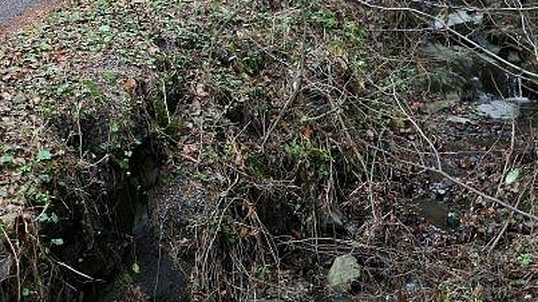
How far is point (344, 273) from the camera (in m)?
6.453
